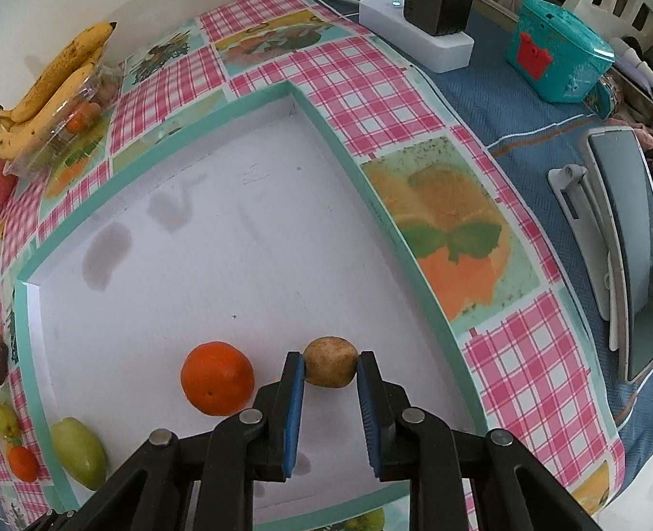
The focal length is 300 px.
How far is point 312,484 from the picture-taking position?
0.121 metres

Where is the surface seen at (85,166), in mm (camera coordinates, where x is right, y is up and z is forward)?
(-232, 101, 202)

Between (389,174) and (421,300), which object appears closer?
(421,300)

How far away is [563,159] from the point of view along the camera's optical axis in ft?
0.521

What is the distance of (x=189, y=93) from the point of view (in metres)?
0.202

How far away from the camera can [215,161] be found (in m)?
0.181

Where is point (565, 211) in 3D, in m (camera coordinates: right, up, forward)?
(0.159, 0.039, 0.147)

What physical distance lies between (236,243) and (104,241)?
11.8cm

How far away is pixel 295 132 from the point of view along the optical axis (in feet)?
0.587

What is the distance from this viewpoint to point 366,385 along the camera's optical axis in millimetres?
92

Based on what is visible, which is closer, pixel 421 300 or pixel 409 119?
pixel 421 300

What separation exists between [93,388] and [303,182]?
202mm

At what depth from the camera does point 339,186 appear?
164 millimetres

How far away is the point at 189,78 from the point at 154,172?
116 millimetres

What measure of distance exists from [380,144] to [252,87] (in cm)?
11.1

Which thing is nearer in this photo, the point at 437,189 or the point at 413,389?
the point at 413,389

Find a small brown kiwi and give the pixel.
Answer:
(331,361)

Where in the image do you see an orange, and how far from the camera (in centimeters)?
(216, 378), 11.3 centimeters

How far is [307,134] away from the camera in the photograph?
17.6cm
